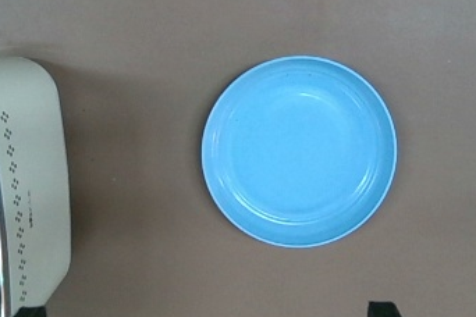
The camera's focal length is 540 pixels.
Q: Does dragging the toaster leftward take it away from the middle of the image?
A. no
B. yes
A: B. yes
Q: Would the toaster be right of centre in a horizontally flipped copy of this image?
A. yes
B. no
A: A. yes
